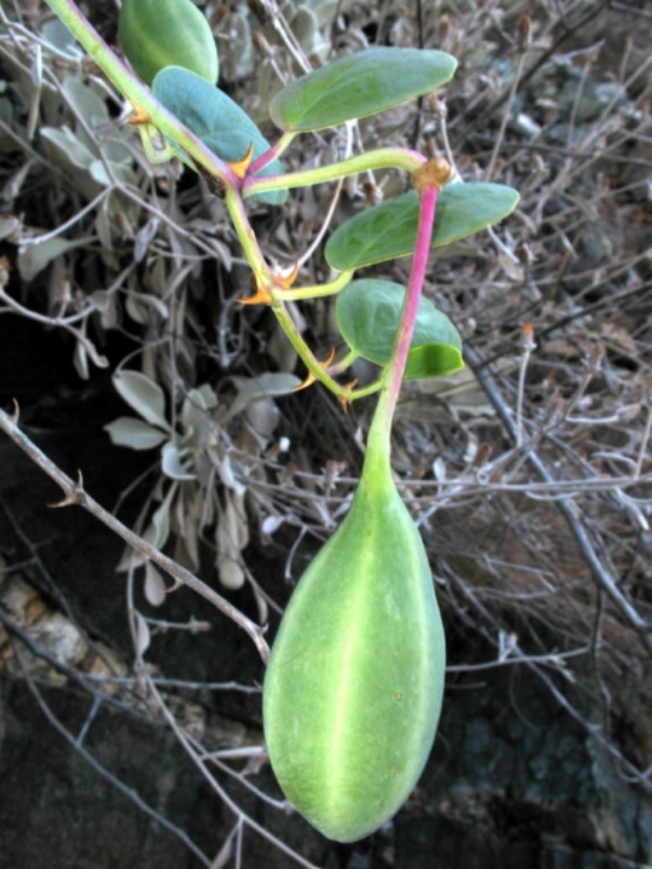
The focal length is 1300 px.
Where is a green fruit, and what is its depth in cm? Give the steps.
Location: (358, 668)
Endpoints: (335, 836), (383, 458)
Size in the image = sqrt((383 - 335)**2 + (836 - 458)**2) = 381 px
True size ~ 4.6 cm
Depth = focal length * true size / size in the image = 1300 * 4.6 / 381 = 15.7 cm
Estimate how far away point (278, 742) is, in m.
0.157
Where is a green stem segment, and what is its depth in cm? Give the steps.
Location: (405, 332)
Endpoints: (376, 458), (433, 184)
Size in the image = sqrt((433 - 376)**2 + (458 - 184)**2) = 280 px
True size ~ 3.5 cm
Depth = focal length * true size / size in the image = 1300 * 3.5 / 280 = 16.2 cm
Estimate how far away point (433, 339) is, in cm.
19.3
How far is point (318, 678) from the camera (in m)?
0.153
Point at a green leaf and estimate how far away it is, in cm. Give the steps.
Location: (403, 224)
Endpoints: (325, 251), (517, 194)
Size in the image = sqrt((517 - 325)**2 + (251 - 194)**2) = 200 px
True size ~ 2.9 cm
Depth = focal length * true size / size in the image = 1300 * 2.9 / 200 = 18.9 cm
